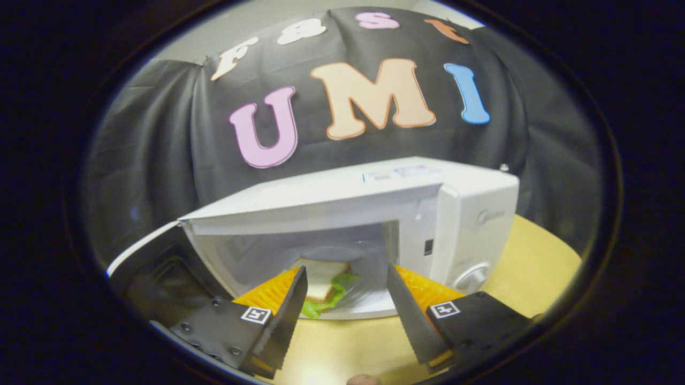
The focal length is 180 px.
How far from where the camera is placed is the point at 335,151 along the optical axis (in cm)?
54.5

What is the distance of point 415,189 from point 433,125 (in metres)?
0.504

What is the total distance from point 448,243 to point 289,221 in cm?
16.8

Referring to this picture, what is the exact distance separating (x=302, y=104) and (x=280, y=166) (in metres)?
0.264

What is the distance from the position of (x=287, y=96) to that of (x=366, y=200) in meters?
0.573

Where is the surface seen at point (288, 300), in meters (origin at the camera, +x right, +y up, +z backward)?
(-0.036, -0.076, -0.086)

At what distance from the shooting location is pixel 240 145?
56.7 cm

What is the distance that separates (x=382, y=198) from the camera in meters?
0.155

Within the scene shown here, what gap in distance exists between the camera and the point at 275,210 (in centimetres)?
16.5

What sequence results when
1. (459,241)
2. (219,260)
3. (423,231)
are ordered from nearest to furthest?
1. (459,241)
2. (423,231)
3. (219,260)

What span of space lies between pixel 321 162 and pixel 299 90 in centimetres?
31.9

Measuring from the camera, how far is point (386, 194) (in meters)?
0.153

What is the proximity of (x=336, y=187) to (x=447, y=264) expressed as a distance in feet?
0.561

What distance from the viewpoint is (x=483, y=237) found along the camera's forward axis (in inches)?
5.10

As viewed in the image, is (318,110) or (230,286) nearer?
(230,286)

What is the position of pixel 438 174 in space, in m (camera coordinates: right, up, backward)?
(0.124, 0.034, -0.198)

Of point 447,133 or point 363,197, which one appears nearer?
point 363,197

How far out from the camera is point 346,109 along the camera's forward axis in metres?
0.496

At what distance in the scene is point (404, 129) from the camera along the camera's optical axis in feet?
1.660

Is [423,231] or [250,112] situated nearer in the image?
[423,231]

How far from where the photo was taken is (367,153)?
54.0 centimetres

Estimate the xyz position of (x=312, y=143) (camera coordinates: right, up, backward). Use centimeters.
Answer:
(-10.7, 20.1, -54.0)

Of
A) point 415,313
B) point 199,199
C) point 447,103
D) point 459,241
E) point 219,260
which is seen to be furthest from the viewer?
point 199,199
